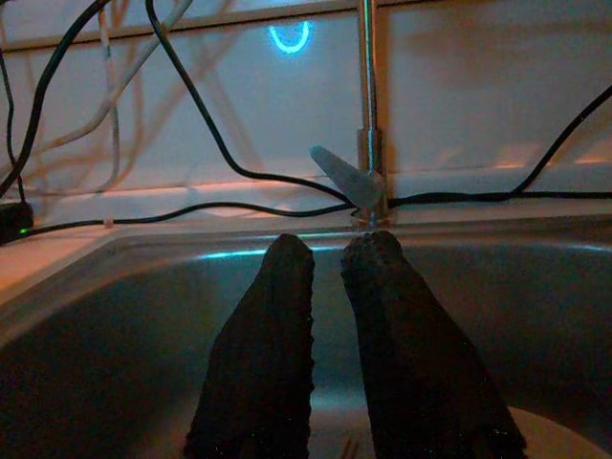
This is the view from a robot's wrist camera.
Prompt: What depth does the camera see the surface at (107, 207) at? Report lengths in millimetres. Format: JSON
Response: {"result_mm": 445}

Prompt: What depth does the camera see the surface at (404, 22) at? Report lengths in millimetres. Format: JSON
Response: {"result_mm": 352}

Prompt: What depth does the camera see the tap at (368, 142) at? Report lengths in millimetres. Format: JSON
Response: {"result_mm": 345}

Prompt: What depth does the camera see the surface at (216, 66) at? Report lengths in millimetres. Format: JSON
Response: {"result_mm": 383}

